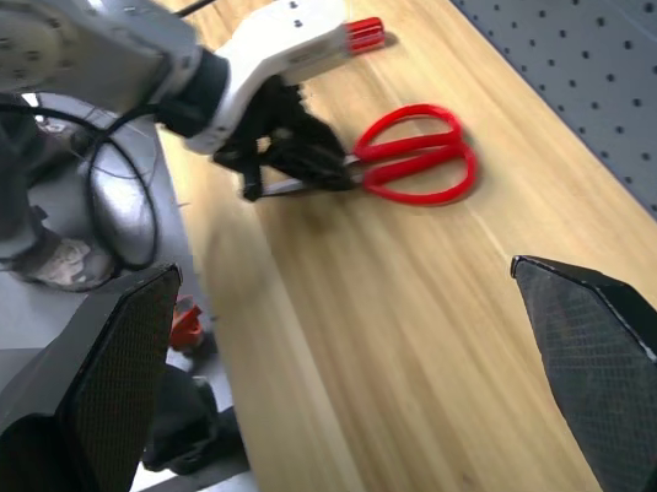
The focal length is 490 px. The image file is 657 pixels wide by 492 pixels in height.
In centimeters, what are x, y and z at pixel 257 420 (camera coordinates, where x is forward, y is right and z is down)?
(28.0, -4.1, 10.1)

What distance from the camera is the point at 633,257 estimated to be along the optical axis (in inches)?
12.02

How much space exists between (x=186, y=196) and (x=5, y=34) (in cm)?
17.9

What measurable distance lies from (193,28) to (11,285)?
1102mm

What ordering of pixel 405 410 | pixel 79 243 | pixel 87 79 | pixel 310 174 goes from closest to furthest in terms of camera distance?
1. pixel 87 79
2. pixel 405 410
3. pixel 310 174
4. pixel 79 243

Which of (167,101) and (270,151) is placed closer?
(167,101)

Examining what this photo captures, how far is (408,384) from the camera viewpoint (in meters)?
0.282

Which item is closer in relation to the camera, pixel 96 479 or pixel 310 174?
pixel 96 479

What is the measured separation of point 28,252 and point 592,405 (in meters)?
1.099

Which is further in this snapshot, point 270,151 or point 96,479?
point 270,151

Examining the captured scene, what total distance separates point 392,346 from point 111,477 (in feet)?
0.774

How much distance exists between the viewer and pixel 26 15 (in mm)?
196

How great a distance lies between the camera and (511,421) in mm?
268

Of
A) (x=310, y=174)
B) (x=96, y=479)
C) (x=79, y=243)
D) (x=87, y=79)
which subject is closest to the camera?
(x=96, y=479)

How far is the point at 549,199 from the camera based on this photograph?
1.084 ft

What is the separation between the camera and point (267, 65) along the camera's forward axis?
25.6cm

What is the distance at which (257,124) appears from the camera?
0.284 metres

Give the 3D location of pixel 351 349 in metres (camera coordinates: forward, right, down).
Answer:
(0.295, 0.014, 0.062)

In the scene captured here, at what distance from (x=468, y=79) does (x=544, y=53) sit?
0.193 feet

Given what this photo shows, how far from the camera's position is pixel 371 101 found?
39.2 centimetres

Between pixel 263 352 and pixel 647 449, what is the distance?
9.79 inches

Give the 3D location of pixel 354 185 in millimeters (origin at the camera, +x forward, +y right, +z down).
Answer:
(348, 18, -43)

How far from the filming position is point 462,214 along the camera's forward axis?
1.088 feet
